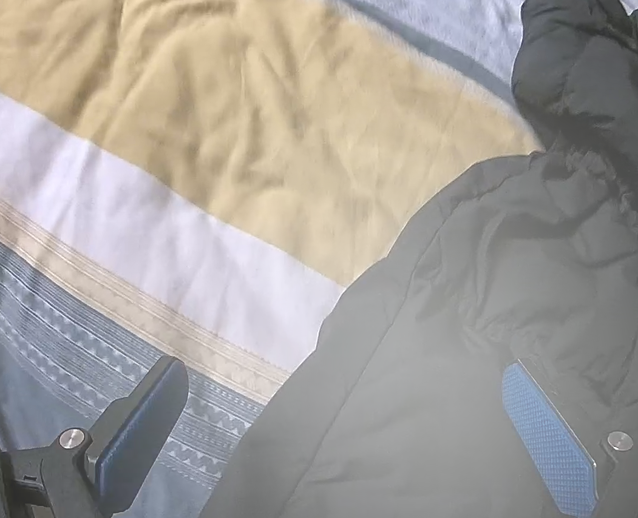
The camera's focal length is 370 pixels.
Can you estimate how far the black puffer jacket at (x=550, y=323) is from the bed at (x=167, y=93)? 239 millimeters
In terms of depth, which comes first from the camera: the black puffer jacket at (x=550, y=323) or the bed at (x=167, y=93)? the black puffer jacket
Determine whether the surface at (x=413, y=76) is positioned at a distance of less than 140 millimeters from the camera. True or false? false
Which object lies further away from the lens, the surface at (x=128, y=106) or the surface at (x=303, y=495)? the surface at (x=128, y=106)
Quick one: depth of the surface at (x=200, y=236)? 182 millimeters
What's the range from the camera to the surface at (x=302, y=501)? 115 millimeters
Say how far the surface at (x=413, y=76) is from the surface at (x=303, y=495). 240 millimeters
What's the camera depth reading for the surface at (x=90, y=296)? 157 millimeters
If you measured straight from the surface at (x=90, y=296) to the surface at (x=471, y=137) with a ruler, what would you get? 240 millimeters
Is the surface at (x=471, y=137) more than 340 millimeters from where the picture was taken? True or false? false
